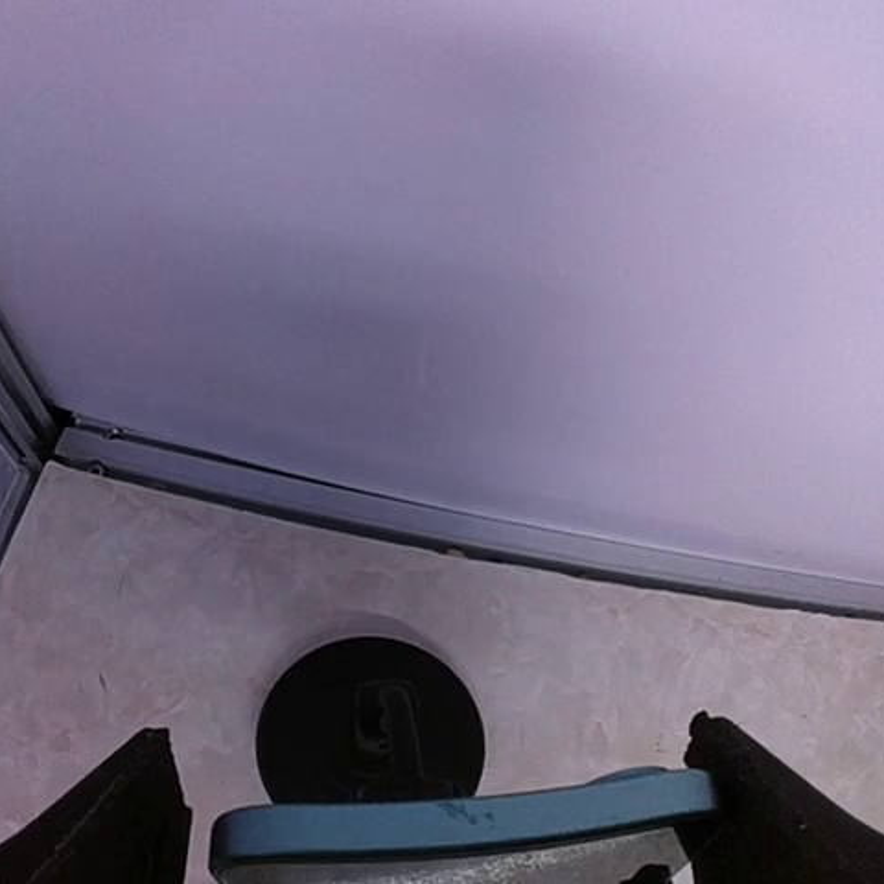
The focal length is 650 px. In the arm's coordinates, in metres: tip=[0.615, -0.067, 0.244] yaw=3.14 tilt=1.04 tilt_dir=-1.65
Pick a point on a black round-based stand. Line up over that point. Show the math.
Black round-based stand: pixel (339, 704)
Going straight down, the gripper lands at: (372, 802)
Gap right in the image ≈ -0.016 m
Gap up in the image ≈ 0.049 m
Image right, in the arm's axes = (cos(yaw), sin(yaw)) = (cos(3.14), sin(3.14)) = (-1.000, 0.002)
Image up, in the arm's axes = (-sin(yaw), cos(yaw)) = (-0.002, -1.000)
Move = gap right * image right + gap up * image up = -0.016 * (-1.000, 0.002) + 0.049 * (-0.002, -1.000) = (0.016, -0.049) m
Target = tip + move = (0.615, -0.067) + (0.016, -0.049) = (0.631, -0.116) m
Length of the move = sqrt(0.016^2 + (-0.049)^2) = 0.052 m
Lined up before moving (within 0.02 m)? 0.052 >= 0.02, so no
